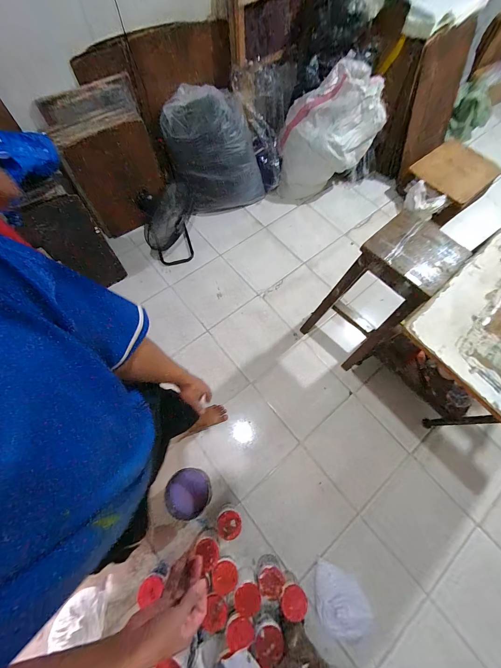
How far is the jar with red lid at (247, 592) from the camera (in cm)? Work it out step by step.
Edges: (247, 568), (247, 617)
True size ≈ 20.4 cm
Size in pixels = 617 − 568 = 49 px
Focal length ≈ 270 px
Depth = focal length × true size / size in pixels = 270 × 20.4 / 49 = 112.4 cm
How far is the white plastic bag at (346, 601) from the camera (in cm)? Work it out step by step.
Edges: (322, 559), (355, 642)
True size ≈ 37.5 cm
Size in pixels = √((355 − 322)² + (642 − 559)²) = 89 px
Depth = focal length × true size / size in pixels = 270 × 37.5 / 89 = 113.8 cm
